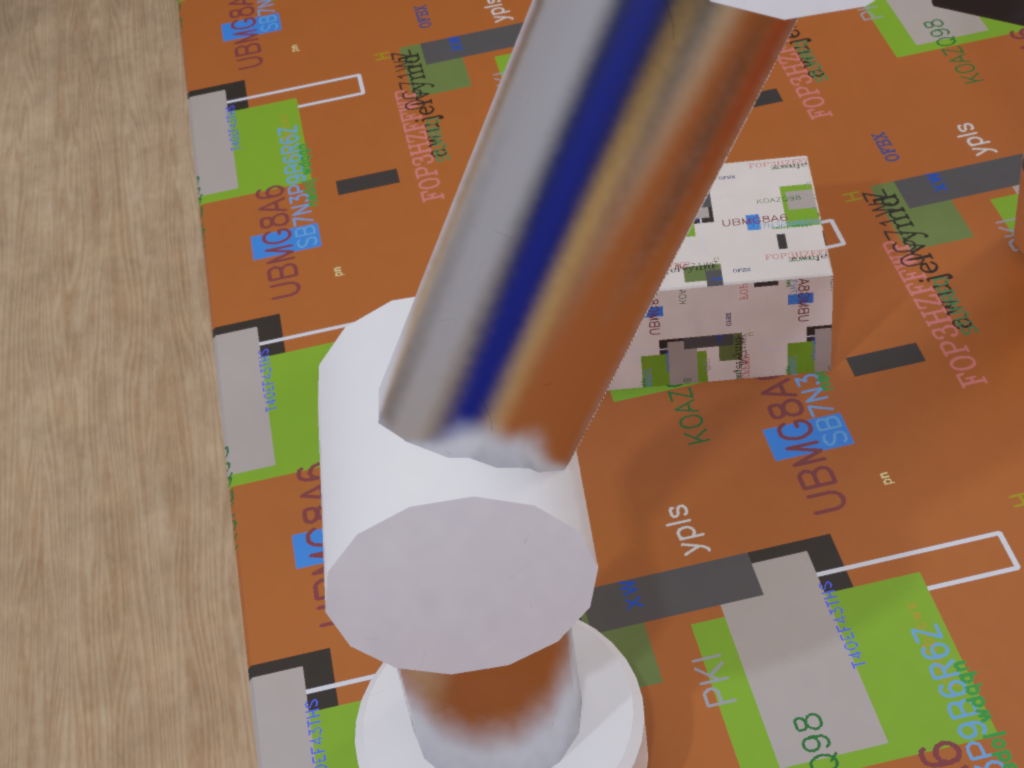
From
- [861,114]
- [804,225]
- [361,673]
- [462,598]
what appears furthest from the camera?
[861,114]

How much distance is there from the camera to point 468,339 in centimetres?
50.8

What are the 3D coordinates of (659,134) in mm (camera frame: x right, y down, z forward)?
(39, -65, 452)

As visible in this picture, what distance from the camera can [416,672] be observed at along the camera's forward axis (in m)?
0.62

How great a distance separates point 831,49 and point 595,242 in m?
0.61

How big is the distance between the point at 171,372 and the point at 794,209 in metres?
1.58

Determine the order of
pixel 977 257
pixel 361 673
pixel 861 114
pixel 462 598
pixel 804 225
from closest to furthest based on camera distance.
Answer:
pixel 462 598 → pixel 361 673 → pixel 804 225 → pixel 977 257 → pixel 861 114

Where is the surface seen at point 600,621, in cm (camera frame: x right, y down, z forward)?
(3.9, 10.3, 75.1)

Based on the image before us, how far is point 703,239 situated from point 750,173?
0.179ft

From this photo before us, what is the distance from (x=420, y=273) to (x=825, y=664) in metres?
0.33

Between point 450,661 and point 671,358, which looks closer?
point 450,661

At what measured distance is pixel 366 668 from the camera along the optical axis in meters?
0.75

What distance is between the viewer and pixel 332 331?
90.5 centimetres

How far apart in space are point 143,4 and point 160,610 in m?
1.35

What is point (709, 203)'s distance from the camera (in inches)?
33.26

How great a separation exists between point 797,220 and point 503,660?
0.33 meters

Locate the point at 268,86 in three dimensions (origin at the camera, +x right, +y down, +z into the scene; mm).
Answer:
(-152, -185, 1075)

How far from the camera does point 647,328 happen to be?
0.82 metres

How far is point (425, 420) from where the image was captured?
1.744ft

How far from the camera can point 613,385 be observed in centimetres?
84.8

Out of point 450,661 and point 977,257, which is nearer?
point 450,661

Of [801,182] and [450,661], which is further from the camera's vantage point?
[801,182]

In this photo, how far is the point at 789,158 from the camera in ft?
2.83
